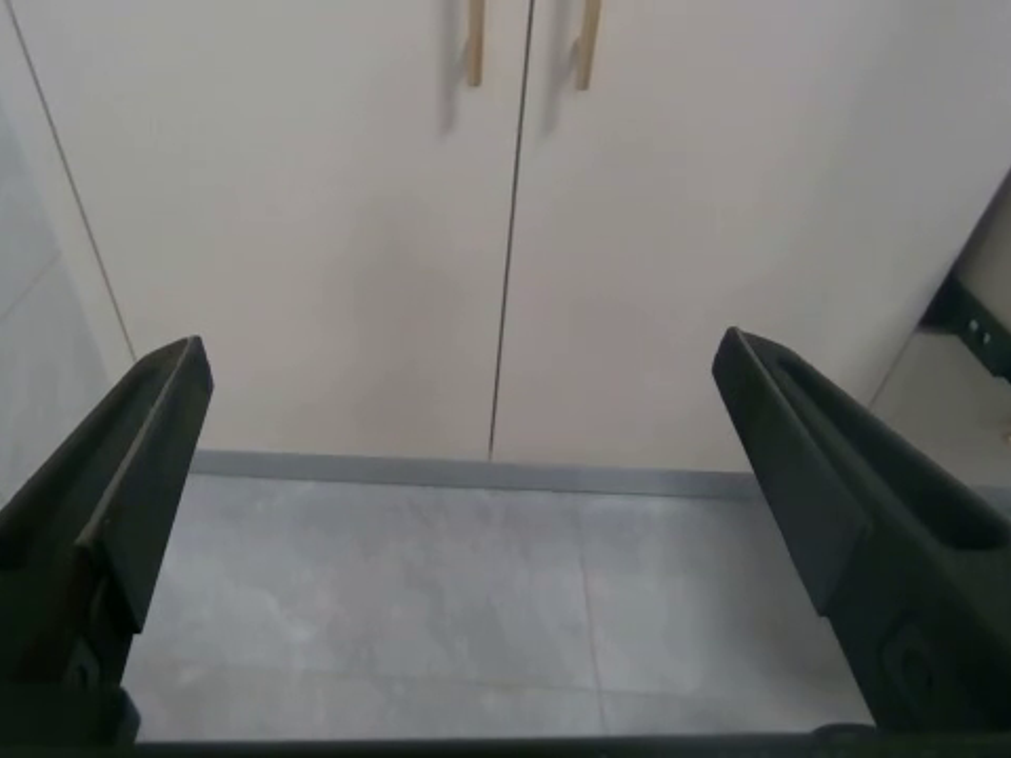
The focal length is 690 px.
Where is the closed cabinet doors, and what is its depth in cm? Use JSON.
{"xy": [504, 211], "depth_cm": 63.3}
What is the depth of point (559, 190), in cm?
61.3
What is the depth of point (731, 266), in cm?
65.1
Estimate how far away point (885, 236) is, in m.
0.618
